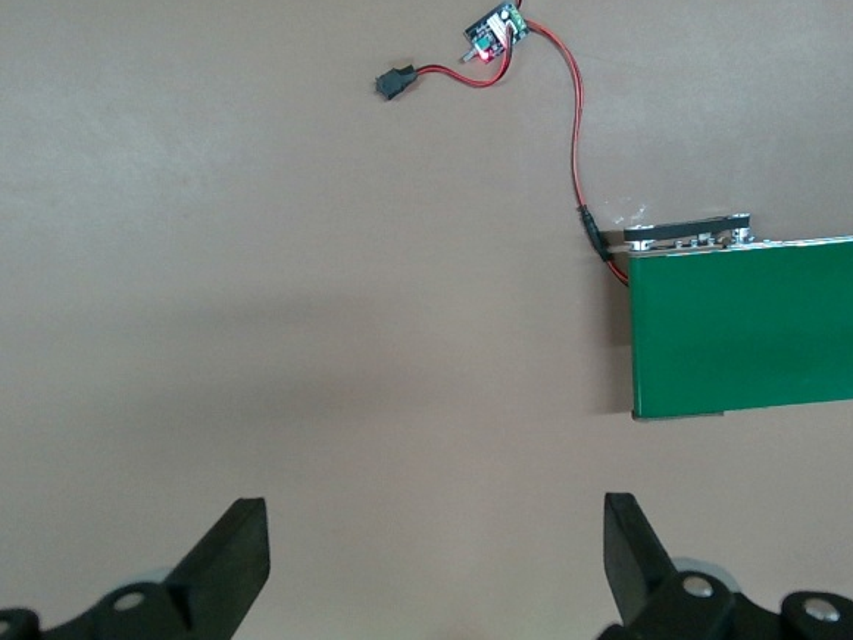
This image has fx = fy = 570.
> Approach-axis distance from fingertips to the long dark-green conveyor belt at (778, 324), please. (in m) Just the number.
0.343
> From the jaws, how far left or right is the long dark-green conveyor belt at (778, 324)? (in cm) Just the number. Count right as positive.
28.0
